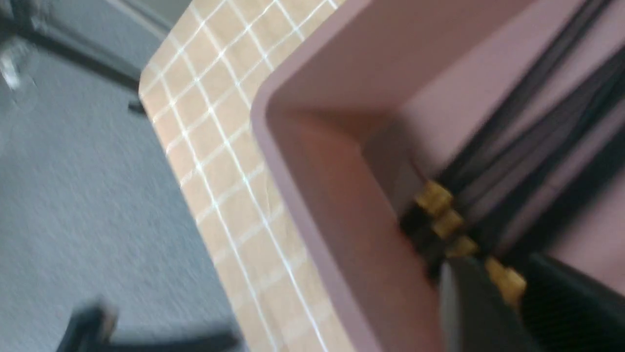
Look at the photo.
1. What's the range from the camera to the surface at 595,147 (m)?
The estimated depth of the surface at 595,147 from the camera is 0.28 metres.
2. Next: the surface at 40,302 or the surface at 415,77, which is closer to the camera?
From the camera's viewpoint, the closer of the surface at 40,302 and the surface at 415,77 is the surface at 415,77.
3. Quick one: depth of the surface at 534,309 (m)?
The camera sees the surface at 534,309 at a depth of 0.10 metres.
